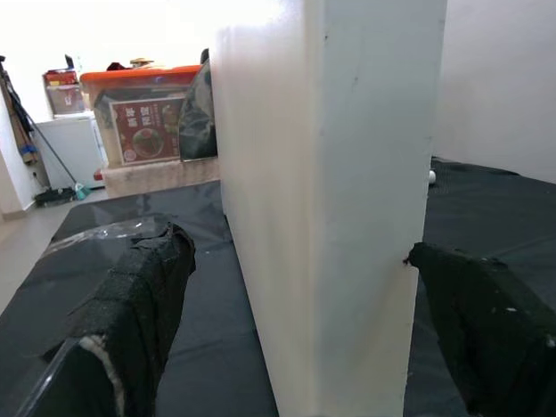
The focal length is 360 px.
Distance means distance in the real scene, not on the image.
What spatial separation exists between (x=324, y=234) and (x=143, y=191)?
1.120 metres

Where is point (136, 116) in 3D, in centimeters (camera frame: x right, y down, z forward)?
(-42.4, -27.8, 109.0)

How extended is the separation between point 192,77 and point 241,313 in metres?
0.931

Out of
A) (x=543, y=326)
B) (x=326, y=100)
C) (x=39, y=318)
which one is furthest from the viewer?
(x=39, y=318)

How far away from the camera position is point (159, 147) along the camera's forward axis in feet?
3.725

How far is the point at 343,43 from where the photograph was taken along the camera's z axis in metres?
0.079

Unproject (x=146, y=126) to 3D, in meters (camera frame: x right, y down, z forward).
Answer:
(-0.400, -0.252, 1.106)

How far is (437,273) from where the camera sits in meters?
0.088

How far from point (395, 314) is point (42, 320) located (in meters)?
0.384

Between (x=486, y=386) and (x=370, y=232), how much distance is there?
4.3cm

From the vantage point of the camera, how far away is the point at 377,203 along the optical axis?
0.096 m

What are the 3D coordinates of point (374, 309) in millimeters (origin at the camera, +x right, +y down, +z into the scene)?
(28, 30, 105)

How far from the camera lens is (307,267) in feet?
0.331

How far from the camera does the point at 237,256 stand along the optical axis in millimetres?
453

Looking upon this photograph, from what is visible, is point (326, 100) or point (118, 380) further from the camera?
point (326, 100)

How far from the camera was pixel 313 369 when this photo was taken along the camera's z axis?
110 mm

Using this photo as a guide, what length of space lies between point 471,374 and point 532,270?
37.2 cm

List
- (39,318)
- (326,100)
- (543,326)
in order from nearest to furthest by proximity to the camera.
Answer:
(543,326) < (326,100) < (39,318)

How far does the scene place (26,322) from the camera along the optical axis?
0.368 m

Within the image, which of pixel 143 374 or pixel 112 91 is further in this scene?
pixel 112 91

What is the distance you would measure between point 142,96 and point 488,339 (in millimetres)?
1168

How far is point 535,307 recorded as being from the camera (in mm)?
64

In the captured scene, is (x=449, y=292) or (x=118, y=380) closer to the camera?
(x=118, y=380)
